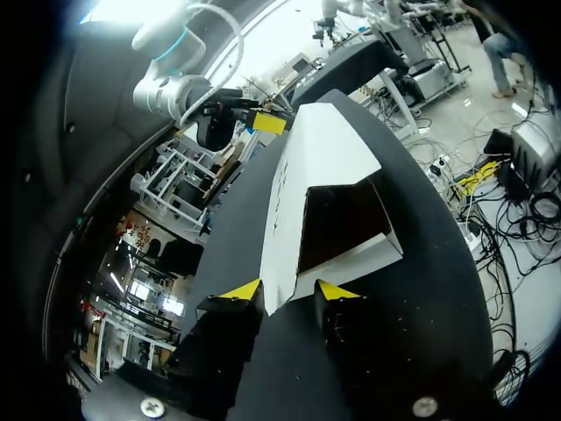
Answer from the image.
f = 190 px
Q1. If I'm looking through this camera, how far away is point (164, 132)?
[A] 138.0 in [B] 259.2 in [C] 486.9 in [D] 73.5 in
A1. [A] 138.0 in

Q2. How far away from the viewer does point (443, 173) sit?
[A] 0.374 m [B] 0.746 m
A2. [B] 0.746 m

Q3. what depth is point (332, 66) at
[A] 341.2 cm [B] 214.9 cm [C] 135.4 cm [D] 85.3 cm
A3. [D] 85.3 cm

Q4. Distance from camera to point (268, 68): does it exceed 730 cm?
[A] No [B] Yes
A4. [A] No

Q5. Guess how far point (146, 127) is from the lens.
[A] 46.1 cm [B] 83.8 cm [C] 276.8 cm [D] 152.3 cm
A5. [C] 276.8 cm

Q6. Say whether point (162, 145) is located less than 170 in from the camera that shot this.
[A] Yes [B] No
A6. [A] Yes

